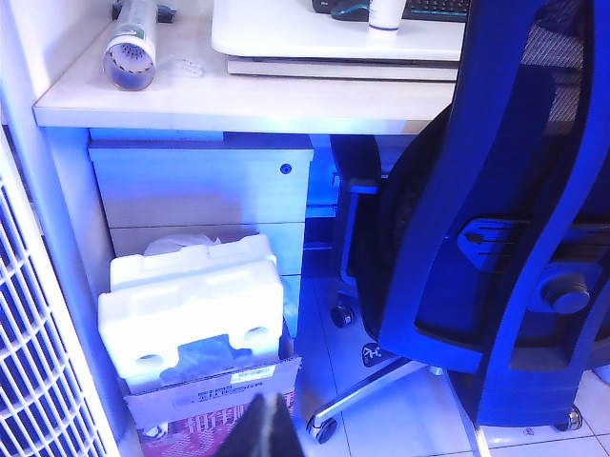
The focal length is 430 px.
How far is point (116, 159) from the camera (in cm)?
76.3
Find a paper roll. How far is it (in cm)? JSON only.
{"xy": [134, 43], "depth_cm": 57.7}
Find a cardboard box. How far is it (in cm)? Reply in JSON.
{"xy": [205, 401], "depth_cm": 77.8}
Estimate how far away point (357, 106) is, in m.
0.647
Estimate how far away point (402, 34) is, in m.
0.806
